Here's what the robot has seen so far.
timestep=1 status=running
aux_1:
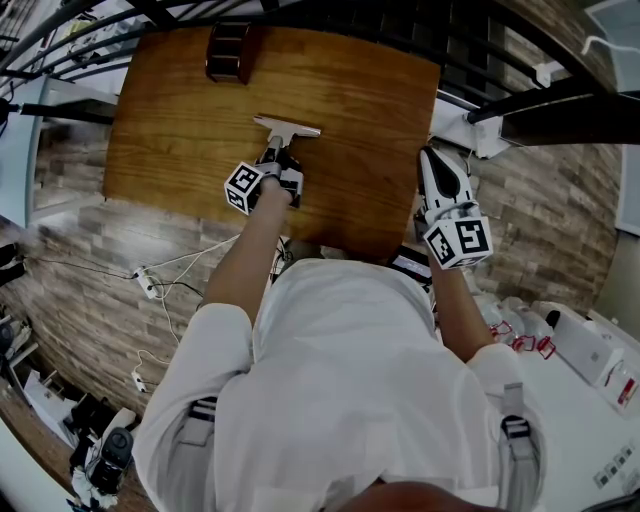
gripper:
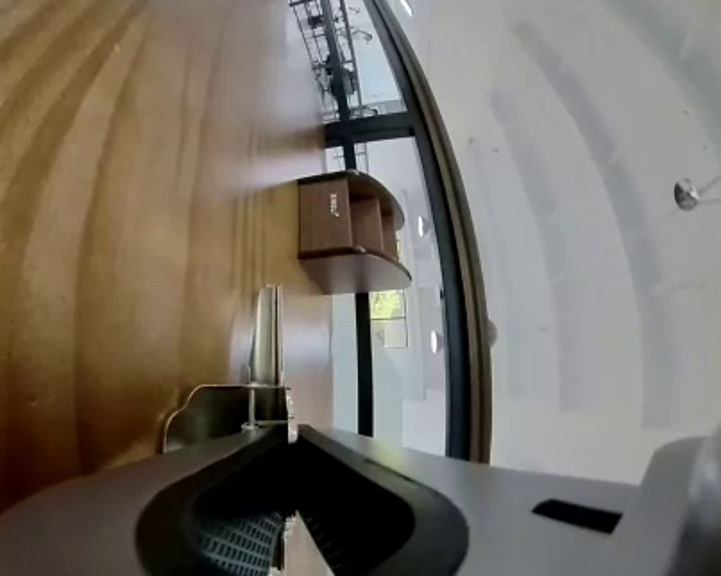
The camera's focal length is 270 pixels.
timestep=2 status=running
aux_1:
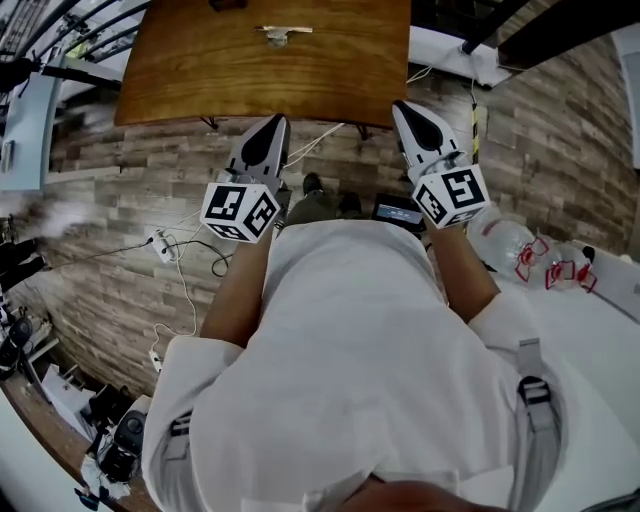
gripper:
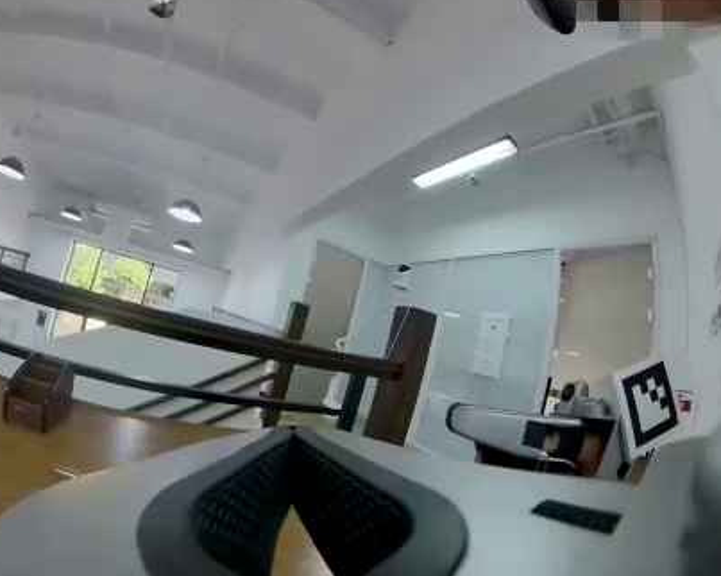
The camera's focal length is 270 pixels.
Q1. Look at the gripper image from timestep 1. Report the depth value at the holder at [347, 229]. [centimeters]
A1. Its depth is about 27.1cm.

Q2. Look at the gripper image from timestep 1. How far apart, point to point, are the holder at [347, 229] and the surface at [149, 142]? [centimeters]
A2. roughly 20.7cm

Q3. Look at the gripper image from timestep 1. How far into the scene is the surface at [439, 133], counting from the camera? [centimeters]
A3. Roughly 61.1cm.

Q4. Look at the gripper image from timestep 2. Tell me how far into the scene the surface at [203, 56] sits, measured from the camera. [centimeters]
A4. The depth is 218.2cm.

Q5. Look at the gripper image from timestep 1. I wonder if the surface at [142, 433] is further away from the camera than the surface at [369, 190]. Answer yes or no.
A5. No.

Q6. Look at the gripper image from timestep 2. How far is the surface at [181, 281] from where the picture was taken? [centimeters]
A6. 555.6cm or so.

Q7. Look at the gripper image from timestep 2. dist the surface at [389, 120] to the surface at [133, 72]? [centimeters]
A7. About 347.6cm, straight-line.

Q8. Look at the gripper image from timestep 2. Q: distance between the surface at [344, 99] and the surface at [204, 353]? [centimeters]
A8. Around 284.8cm, point to point.

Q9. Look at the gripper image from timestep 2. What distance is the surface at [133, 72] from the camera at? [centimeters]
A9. I'd estimate 212.8cm.

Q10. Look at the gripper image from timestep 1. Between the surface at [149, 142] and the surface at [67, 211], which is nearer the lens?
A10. Closer: the surface at [67, 211]

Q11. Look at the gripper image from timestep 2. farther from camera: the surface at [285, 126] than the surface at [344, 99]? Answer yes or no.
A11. Yes.

